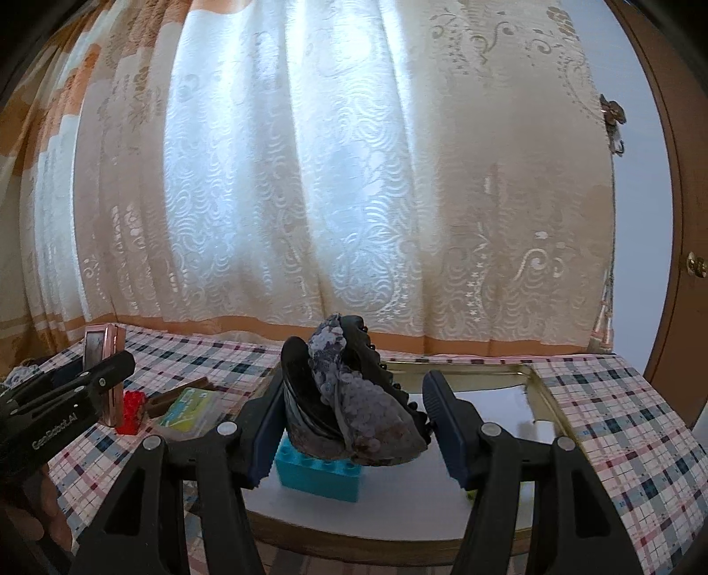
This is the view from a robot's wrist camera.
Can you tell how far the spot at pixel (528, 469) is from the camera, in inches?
Approx. 2 inches.

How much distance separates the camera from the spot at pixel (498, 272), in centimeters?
Approx. 33 centimeters.

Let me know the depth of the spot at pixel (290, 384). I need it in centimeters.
Approx. 9 centimeters.

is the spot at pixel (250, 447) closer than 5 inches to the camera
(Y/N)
Y.

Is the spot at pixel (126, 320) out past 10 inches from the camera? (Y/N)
Y.

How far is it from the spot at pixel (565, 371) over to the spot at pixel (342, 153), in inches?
Approx. 18 inches.

